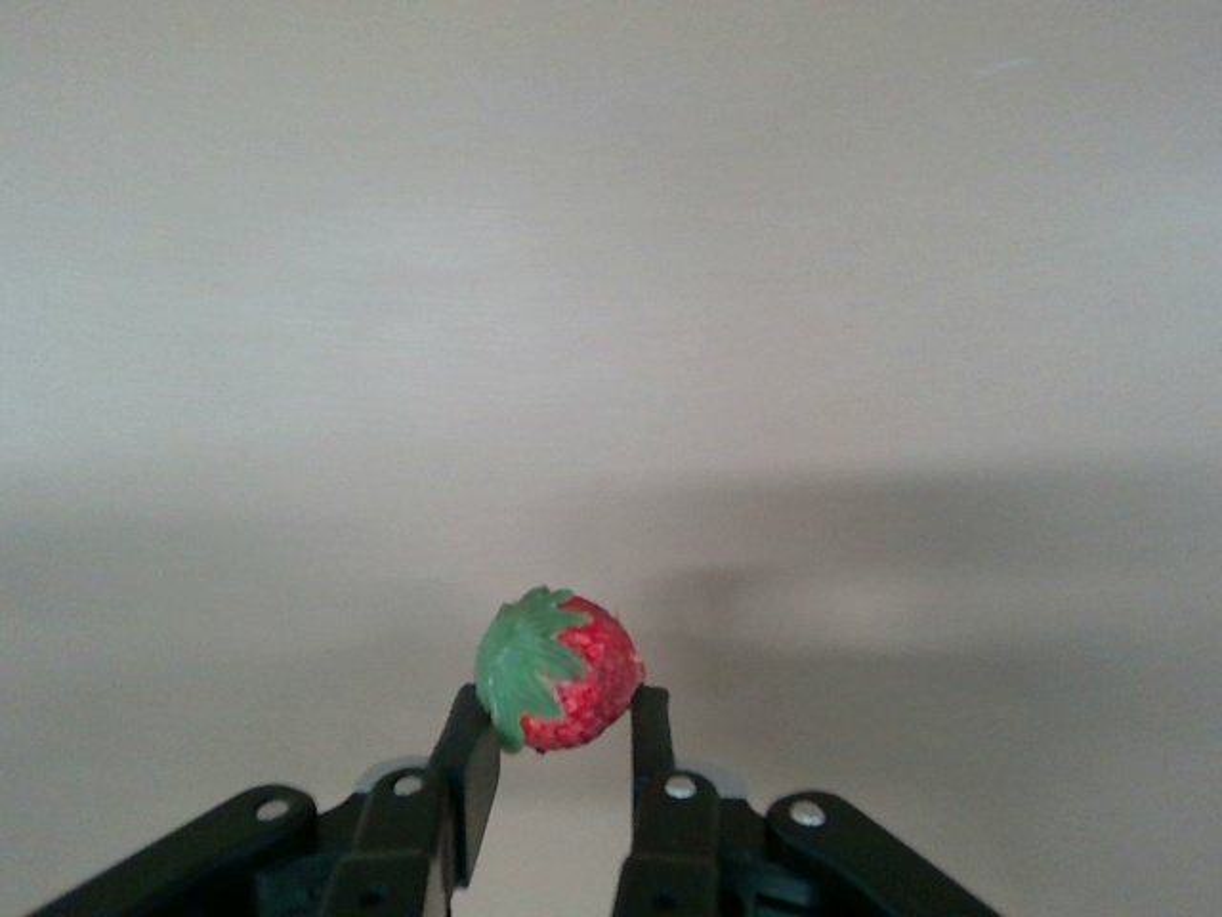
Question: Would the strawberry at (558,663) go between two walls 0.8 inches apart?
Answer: No.

